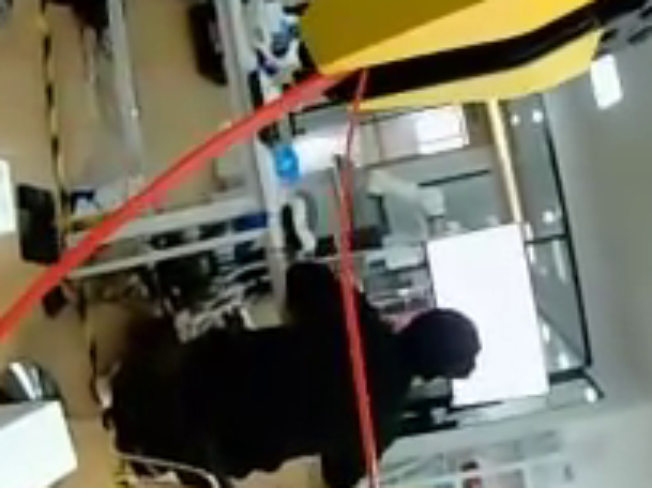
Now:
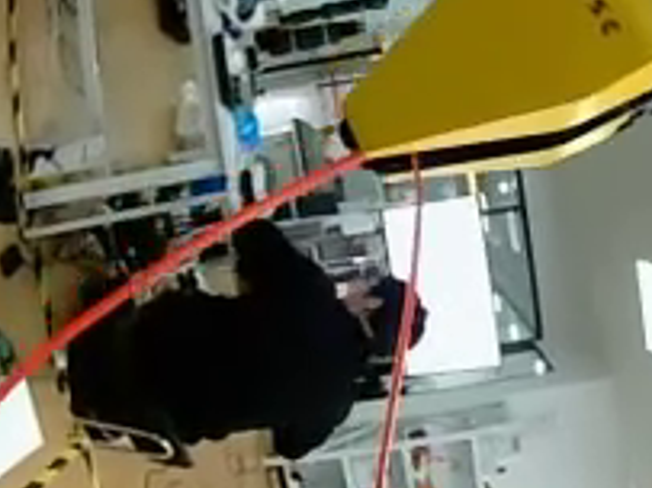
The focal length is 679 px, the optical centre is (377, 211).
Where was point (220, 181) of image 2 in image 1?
[261, 217]
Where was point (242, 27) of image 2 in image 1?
[277, 63]
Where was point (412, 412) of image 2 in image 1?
[464, 444]
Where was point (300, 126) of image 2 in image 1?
[340, 162]
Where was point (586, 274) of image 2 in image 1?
[632, 299]
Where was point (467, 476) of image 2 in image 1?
out of view
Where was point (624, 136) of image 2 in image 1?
out of view
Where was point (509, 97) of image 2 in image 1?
out of view
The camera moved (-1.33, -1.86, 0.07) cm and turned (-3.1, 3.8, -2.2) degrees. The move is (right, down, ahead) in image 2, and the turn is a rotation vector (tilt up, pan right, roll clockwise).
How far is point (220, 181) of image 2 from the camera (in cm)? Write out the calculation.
In image 1: (261, 217)
Lens distortion: small
Corrected for the turn = (261, 217) rotated by (3.1, -3.8, 2.2) degrees = (214, 175)
Shift in x = 214 - 220 = -6 px, too small to triangulate
Depth ~ 200.6 cm
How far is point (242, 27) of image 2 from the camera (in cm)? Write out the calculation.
In image 1: (277, 63)
Lens distortion: too large to triangulate
Depth ~ 209.8 cm
